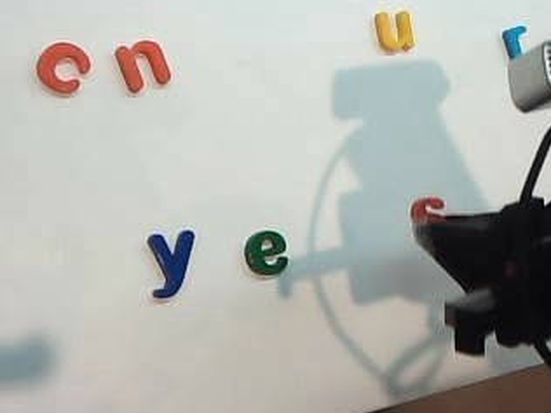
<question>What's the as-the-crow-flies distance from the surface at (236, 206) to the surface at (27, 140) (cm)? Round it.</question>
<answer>11</answer>
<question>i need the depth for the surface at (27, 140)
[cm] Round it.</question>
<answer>39</answer>
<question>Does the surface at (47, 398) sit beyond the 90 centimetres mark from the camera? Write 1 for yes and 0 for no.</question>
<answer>0</answer>
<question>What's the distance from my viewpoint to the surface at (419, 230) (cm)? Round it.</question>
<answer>39</answer>
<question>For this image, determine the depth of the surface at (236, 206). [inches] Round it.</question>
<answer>17</answer>
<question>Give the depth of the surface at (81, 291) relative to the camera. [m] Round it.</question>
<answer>0.39</answer>
